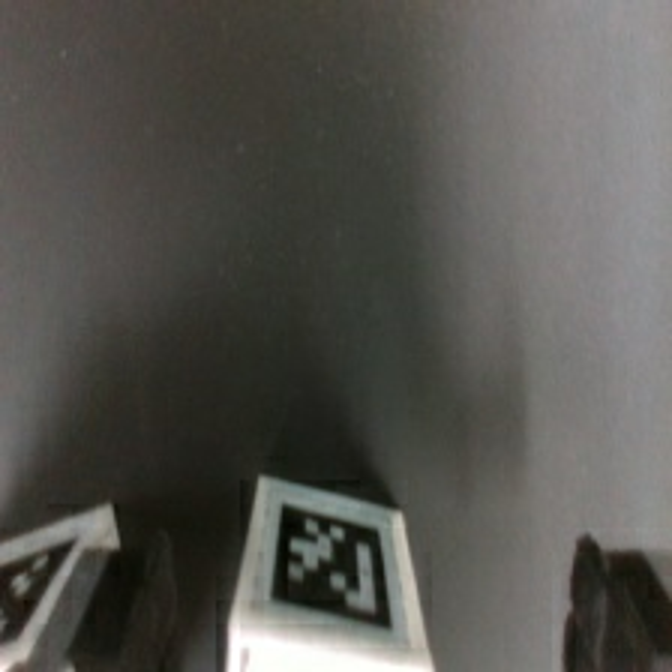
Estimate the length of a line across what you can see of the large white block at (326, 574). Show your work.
Actual size ≈ 3.1 cm
Edge pixels: (241, 574), (412, 574)
Size in pixels = 412 - 241 = 171 px
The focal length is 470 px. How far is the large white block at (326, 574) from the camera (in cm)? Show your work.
Distance = focal length * actual size / size in pixels = 470 * 3.1 / 171 = 8.5 cm
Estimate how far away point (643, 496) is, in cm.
10.3
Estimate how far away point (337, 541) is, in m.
0.09
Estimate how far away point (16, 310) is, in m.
0.09
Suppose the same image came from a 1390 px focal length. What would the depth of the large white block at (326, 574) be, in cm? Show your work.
Distance = focal length * actual size / size in pixels = 1390 * 3.1 / 171 = 25.2 cm
